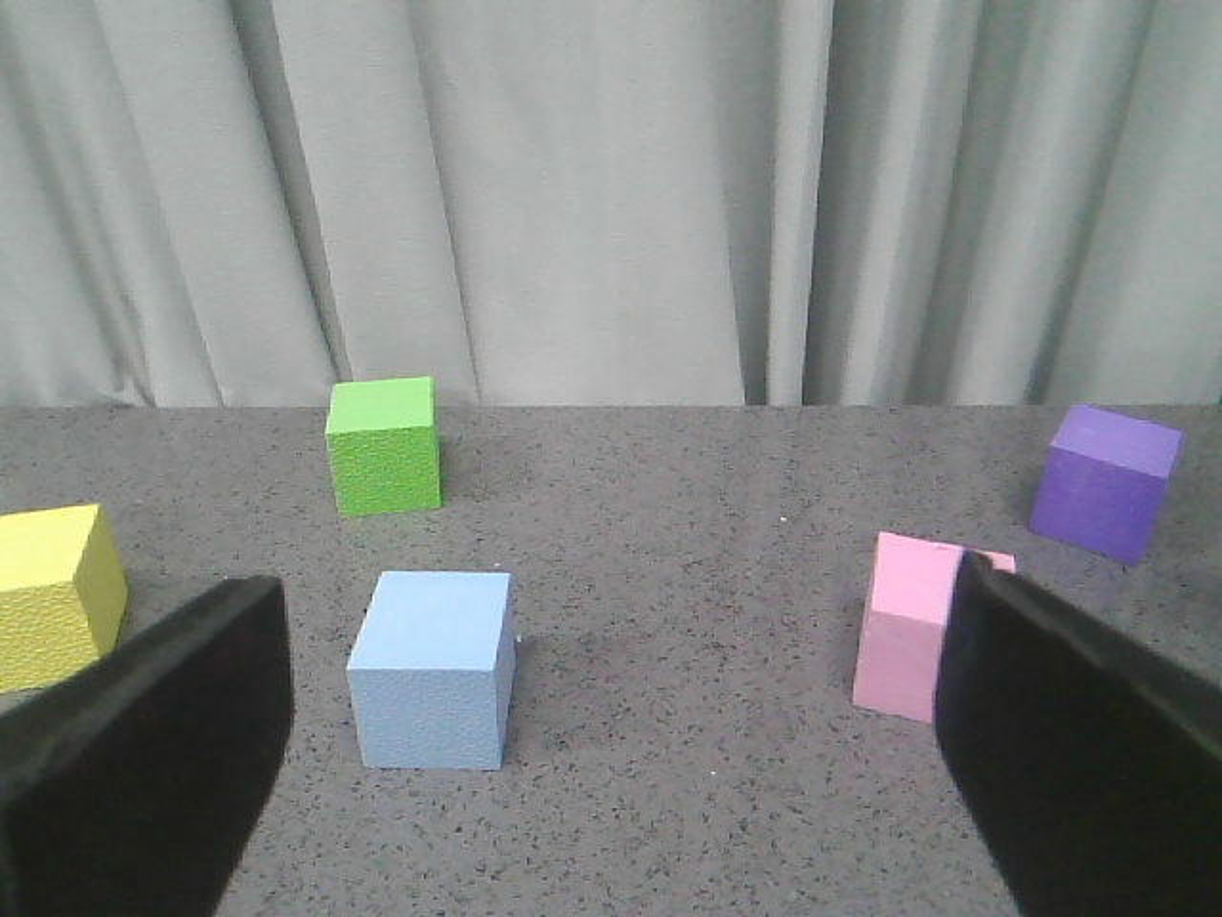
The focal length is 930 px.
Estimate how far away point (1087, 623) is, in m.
0.086
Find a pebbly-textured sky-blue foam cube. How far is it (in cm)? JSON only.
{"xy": [438, 667], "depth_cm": 38.1}
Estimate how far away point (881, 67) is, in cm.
60.2
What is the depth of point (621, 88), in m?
0.589
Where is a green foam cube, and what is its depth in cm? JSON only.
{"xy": [382, 444], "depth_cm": 54.6}
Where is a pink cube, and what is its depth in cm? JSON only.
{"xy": [919, 625], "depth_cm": 40.7}
